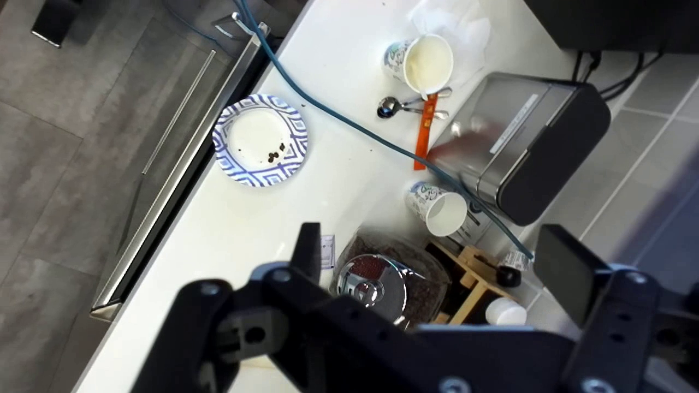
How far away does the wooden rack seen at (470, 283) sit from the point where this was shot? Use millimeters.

751 mm.

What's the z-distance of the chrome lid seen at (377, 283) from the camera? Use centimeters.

69.1 cm.

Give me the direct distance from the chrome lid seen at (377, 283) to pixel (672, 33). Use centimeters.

62.0 cm.

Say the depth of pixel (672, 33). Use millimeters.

635 mm.

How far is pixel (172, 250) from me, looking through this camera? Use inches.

27.3 in.

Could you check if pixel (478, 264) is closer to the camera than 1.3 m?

Yep.

